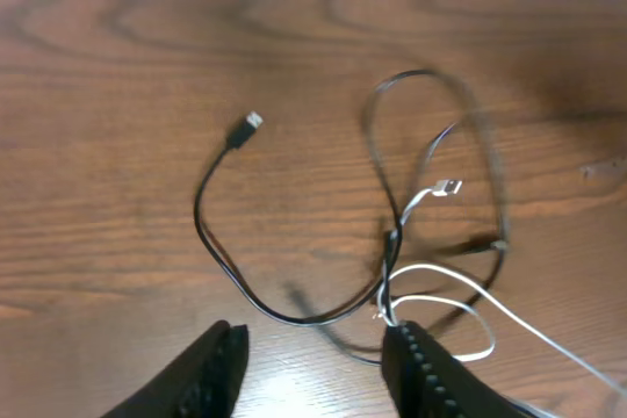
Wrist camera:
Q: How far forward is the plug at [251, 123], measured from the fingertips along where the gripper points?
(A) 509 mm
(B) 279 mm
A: B
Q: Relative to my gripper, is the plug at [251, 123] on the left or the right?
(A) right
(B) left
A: B
